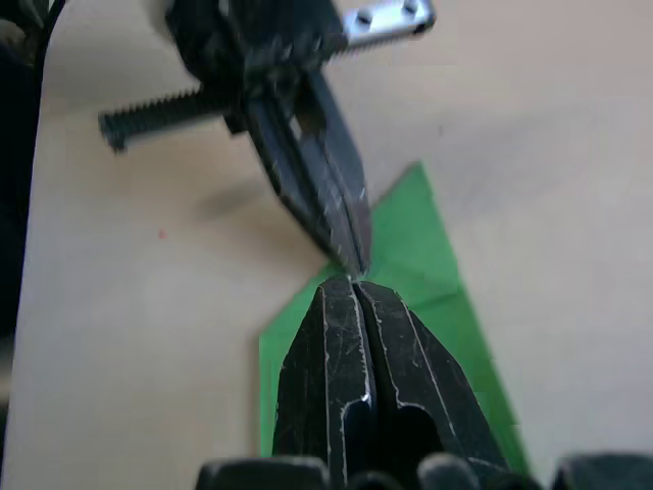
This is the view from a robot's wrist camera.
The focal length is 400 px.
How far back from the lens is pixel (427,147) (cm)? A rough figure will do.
17

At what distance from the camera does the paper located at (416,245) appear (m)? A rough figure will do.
0.15

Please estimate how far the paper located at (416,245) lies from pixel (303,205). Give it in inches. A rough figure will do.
2

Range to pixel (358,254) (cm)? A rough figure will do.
13

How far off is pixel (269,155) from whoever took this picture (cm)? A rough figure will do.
13

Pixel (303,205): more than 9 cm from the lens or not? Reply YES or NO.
YES.

